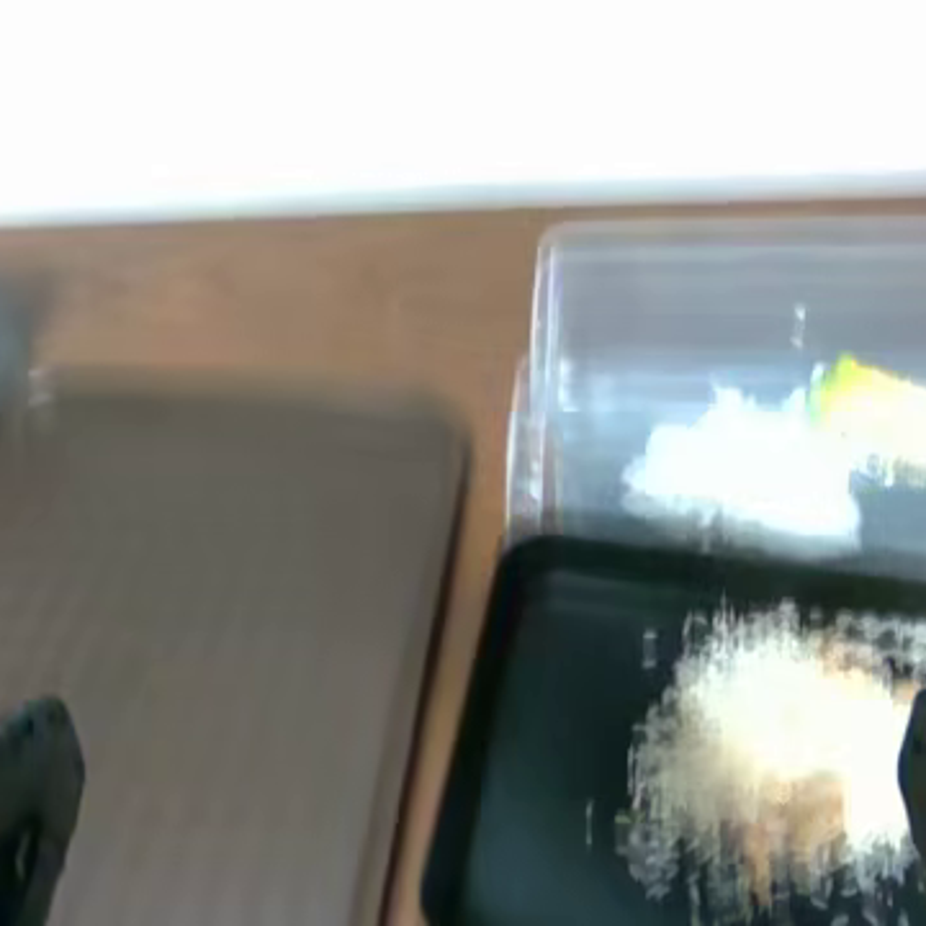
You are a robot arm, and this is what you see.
How much should the end effector move right or left, up or down, and forward or back to get to the black tray located at (523, 865) (mm)? Roughly is fine. Use signs: + is right and down and forward.
(18, 205, 155)

